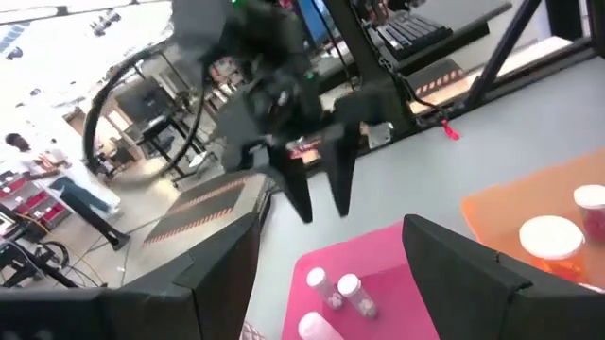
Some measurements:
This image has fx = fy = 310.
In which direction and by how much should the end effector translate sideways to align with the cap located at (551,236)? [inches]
It's 8.4 inches to the right.
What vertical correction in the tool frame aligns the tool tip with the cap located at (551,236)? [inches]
Move 3.7 inches down.
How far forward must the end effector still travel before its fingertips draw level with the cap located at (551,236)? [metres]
0.144 metres or so.
